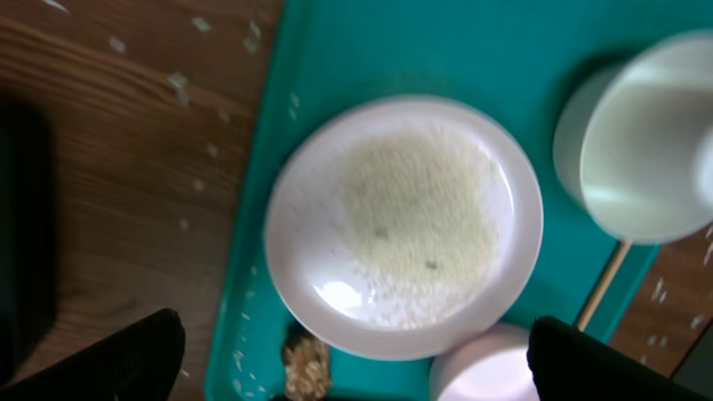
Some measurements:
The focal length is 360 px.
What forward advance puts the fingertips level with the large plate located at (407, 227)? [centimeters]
about 14.3 cm
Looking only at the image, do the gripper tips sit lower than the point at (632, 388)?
no
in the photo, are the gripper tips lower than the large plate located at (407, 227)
yes
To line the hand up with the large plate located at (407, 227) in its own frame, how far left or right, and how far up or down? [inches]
right: 1.3 in, down: 2.1 in
